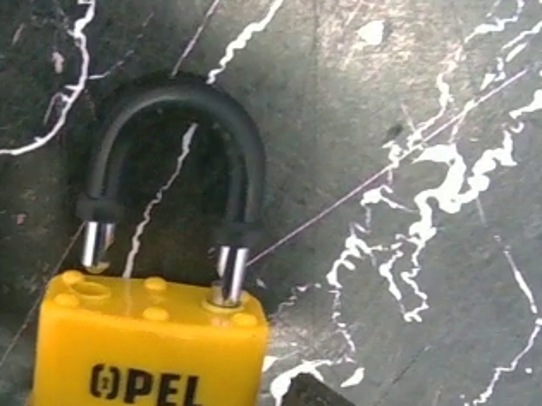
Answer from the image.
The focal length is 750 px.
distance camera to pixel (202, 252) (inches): 6.2
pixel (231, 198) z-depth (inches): 6.0
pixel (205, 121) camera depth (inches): 5.9
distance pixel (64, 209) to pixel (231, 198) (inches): 1.3
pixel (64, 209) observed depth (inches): 5.9
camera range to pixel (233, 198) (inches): 6.0
